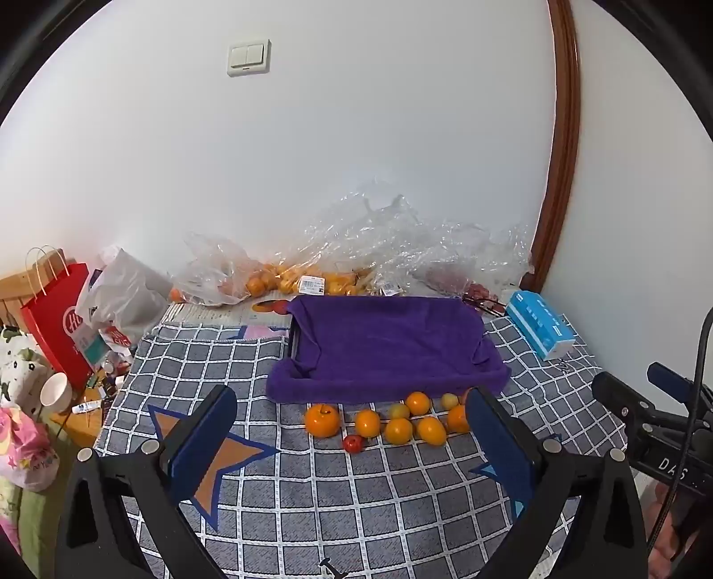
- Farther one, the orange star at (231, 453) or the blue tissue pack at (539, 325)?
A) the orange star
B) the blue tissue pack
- B) the blue tissue pack
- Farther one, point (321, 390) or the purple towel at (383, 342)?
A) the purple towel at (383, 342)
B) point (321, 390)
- A) the purple towel at (383, 342)
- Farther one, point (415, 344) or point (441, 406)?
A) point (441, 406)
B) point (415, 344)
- B) point (415, 344)
